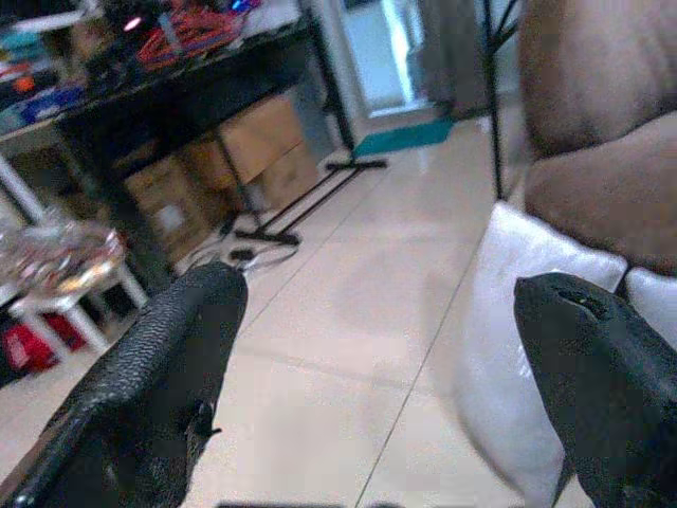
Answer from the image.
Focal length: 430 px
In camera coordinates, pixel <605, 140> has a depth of 0.743 metres.
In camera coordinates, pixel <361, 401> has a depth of 0.928 metres.
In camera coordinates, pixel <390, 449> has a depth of 0.816 metres.
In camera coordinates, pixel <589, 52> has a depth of 0.695 metres.
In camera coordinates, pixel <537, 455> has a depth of 0.615 metres.
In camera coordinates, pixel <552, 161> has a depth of 0.762 metres.
